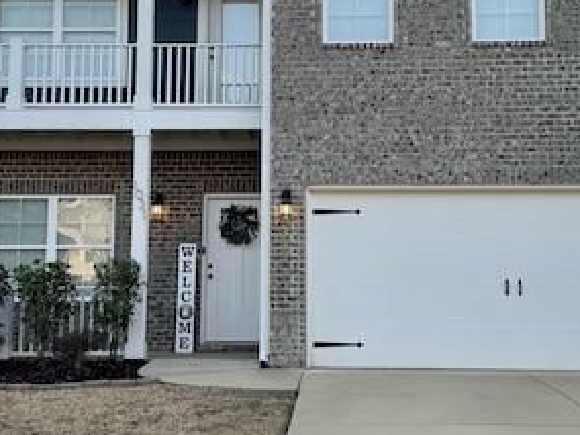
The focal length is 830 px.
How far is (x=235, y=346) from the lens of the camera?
1152 cm

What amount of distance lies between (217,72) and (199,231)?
88.1 inches

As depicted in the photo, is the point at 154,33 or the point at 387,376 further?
the point at 154,33

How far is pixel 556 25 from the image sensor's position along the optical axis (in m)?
9.68

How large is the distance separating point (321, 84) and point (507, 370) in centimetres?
394

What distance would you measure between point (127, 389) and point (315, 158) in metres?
3.35

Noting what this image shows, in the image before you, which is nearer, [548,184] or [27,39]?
[548,184]

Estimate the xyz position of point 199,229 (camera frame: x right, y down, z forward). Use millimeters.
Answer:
(-1262, 163, 11624)

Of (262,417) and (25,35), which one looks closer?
(262,417)

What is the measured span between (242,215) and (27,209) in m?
3.07

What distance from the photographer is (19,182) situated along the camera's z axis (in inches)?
465

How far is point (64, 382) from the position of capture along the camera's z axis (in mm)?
8912

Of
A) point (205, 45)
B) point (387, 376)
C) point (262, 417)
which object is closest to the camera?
point (262, 417)

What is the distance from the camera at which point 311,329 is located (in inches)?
384

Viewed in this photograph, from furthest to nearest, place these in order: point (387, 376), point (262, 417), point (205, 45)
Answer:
point (205, 45) → point (387, 376) → point (262, 417)

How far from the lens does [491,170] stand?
9612 mm

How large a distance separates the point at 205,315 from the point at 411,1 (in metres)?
5.04

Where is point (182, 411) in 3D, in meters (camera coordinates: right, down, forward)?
(-0.91, 1.64, 7.17)

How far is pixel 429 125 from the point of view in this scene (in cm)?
972

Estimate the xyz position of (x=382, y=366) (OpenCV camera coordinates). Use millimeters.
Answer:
(1077, 1716, 9729)

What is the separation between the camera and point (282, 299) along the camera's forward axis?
31.8ft

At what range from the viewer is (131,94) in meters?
11.3

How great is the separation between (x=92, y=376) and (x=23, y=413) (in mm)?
1870
